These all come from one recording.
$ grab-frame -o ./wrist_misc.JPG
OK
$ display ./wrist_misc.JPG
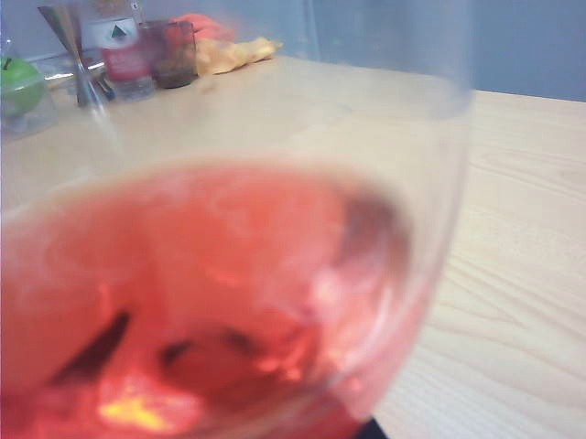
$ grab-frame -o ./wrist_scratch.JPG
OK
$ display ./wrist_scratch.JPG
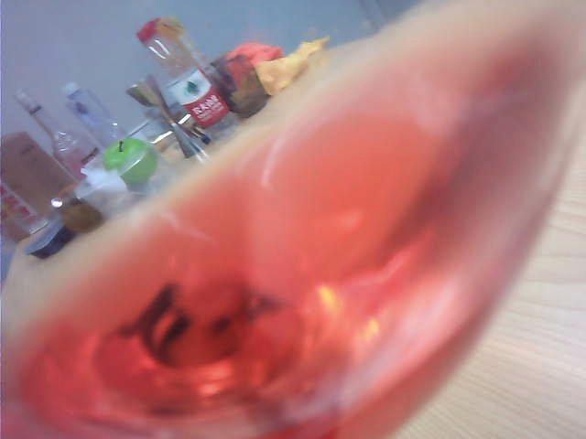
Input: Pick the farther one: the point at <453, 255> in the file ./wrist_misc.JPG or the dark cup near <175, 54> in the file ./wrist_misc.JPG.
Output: The dark cup near <175, 54> in the file ./wrist_misc.JPG.
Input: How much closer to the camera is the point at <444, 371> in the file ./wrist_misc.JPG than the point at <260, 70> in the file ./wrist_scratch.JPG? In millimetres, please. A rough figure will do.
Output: 650 millimeters.
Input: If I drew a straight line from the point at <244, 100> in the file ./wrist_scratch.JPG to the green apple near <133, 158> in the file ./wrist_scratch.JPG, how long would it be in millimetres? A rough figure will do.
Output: Approximately 277 millimeters.
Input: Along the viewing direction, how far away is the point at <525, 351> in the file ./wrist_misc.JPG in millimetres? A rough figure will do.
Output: Approximately 197 millimeters.
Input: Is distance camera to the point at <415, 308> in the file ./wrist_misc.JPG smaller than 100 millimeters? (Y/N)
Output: N.
